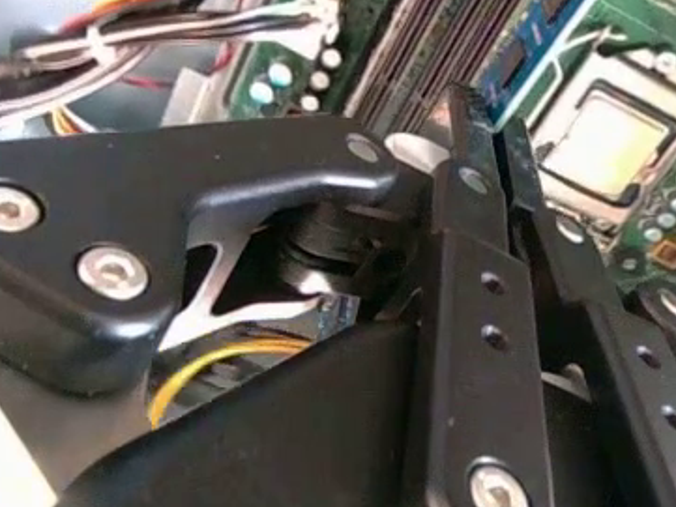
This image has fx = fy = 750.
(1) Estimate depth: the point at (590,90). No need to be exact.
Solution: 23 cm
(2) Estimate depth: the point at (532,393). No need to be exact.
Solution: 8 cm
(3) Estimate depth: the point at (450,343). No need to be exact.
Solution: 8 cm
(4) Estimate depth: the point at (220,287). No need to be exact.
Solution: 11 cm
(5) Estimate depth: the point at (499,58). No need to be exact.
Solution: 17 cm
